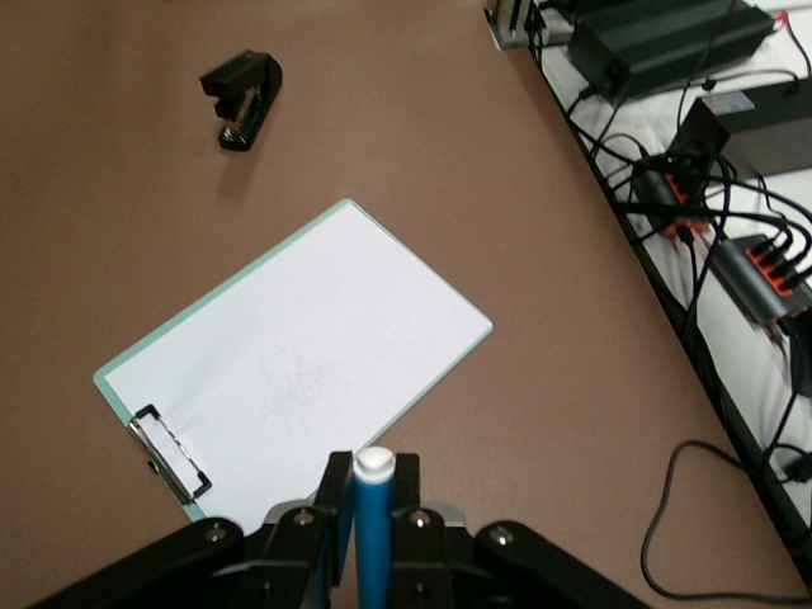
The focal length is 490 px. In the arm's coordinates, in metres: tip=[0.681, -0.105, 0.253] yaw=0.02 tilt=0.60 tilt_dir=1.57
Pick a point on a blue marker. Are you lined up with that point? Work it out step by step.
Blue marker: at (373, 532)
Spot straight below the gripper: (376, 485)
Offset right in the picture ≈ 0.000 m
Offset up in the picture ≈ -0.015 m
Picture right, in the arm's axes = (cos(yaw), sin(yaw)) = (cos(0.02), sin(0.02)) = (1.000, 0.020)
Picture up, in the arm's axes = (-sin(yaw), cos(yaw)) = (-0.020, 1.000)
Move = offset right × picture right + offset up × picture up = 0.000 × (1.000, 0.020) + (-0.015) × (-0.020, 1.000) = (0.000, -0.015) m
New position = tip + move = (0.681, -0.105) + (0.000, -0.015) = (0.681, -0.120) m
Length of the move = √(0.000² + (-0.015)²) = 0.015 m
Lined up (within 0.02 m)? 0.015 < 0.02, so yes
